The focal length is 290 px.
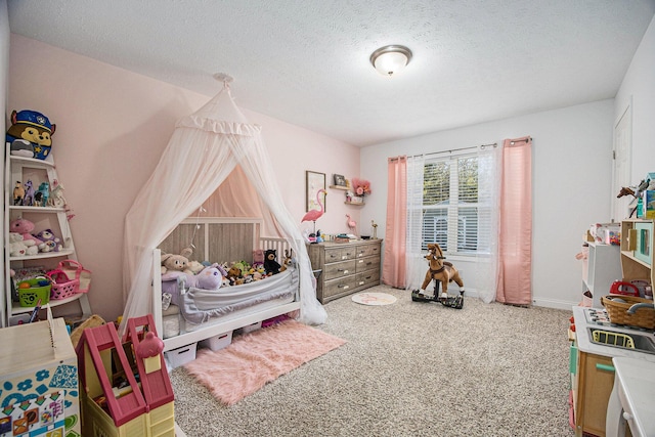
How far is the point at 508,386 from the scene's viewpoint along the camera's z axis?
194 cm

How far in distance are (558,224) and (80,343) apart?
4496 millimetres

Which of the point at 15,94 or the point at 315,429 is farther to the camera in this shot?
the point at 15,94

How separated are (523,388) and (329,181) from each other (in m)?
3.49

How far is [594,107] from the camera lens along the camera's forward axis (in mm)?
3281

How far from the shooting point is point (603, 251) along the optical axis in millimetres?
1931

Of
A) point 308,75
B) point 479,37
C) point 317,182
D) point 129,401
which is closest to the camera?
point 129,401

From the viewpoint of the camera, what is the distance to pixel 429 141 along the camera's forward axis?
4.50m

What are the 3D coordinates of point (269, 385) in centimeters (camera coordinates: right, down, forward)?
(-40, 114, 195)

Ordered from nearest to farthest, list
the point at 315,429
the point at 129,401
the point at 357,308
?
the point at 129,401
the point at 315,429
the point at 357,308

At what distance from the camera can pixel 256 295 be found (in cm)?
268

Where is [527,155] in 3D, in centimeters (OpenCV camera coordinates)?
(255, -81, 363)

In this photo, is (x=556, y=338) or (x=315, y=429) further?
(x=556, y=338)

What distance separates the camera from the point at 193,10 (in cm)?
183

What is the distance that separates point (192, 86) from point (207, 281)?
1.99 meters

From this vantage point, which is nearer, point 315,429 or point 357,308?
point 315,429

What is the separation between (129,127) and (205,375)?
225cm

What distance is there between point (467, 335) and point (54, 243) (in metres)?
3.60

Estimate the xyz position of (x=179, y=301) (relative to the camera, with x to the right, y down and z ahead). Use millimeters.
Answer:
(-1139, 638, 2195)

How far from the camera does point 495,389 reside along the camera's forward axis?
6.26 feet

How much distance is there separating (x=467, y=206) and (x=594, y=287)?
2321 mm

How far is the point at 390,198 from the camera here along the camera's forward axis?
4.80m

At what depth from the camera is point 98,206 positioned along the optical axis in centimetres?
245
